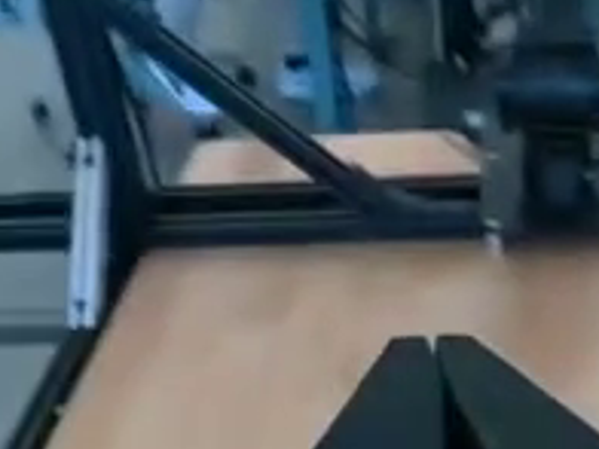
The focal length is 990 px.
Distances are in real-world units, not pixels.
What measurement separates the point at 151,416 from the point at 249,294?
14.4 centimetres

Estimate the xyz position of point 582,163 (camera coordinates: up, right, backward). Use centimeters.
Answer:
(4.8, 22.4, -76.6)

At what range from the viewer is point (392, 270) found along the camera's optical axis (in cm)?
78.9

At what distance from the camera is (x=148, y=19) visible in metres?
0.78

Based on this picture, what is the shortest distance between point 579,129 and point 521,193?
7.9 centimetres

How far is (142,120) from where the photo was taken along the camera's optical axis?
918mm

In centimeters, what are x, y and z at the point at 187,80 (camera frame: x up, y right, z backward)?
(11.4, -8.7, -78.7)

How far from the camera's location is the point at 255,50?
9.912ft

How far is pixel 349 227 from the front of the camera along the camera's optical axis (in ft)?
2.71

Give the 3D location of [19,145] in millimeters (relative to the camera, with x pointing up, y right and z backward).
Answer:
(239, -832, -3001)

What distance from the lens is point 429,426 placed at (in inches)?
3.14

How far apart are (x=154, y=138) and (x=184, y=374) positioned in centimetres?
30.1

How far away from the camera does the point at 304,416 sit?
0.66 m

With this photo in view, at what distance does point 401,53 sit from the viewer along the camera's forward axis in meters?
3.04

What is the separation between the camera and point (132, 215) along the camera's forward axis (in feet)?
2.83

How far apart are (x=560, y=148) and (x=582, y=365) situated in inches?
7.26

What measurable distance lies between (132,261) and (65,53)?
18.6cm
